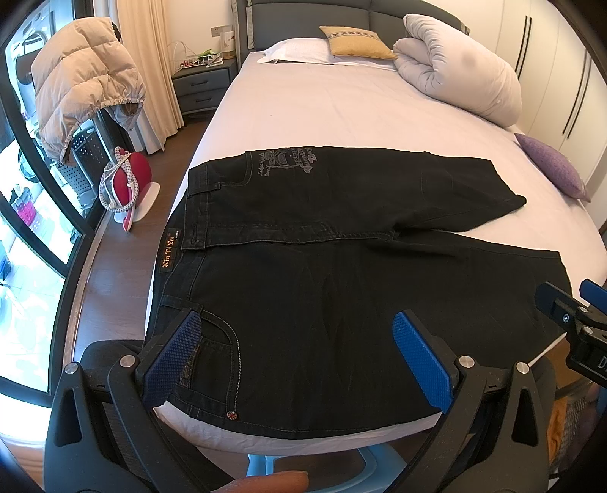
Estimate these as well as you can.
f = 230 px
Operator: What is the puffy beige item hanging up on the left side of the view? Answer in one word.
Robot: Jacket
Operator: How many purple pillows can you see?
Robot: There is one purple pillow.
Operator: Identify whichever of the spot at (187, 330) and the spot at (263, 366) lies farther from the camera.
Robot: I'd go with the spot at (263, 366).
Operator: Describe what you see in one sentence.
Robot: A pair of black pants is laid out across a bed with pale bedding in a bedroom, with blue-padded gripper jaws in the foreground.
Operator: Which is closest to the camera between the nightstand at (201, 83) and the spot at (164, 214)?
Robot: The spot at (164, 214) is the nearer one.
